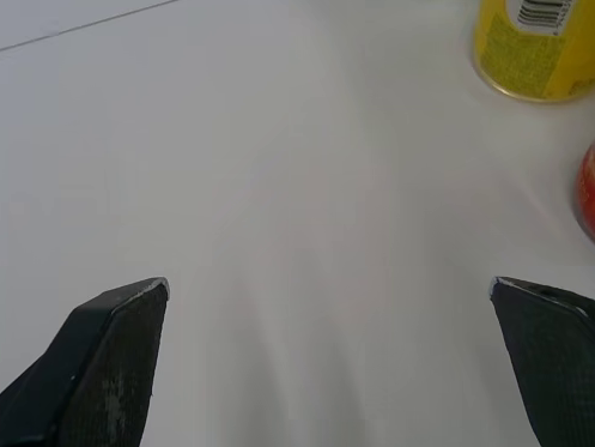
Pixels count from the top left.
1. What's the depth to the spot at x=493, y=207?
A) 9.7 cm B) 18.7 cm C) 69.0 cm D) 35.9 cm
B) 18.7 cm
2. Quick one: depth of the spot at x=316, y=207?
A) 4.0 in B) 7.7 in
B) 7.7 in
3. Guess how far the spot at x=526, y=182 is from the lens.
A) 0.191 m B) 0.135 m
A) 0.191 m
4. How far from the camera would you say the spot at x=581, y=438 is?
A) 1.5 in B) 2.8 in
B) 2.8 in
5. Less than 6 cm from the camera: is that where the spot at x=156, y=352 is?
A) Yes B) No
B) No
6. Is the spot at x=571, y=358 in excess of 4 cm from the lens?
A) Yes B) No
A) Yes
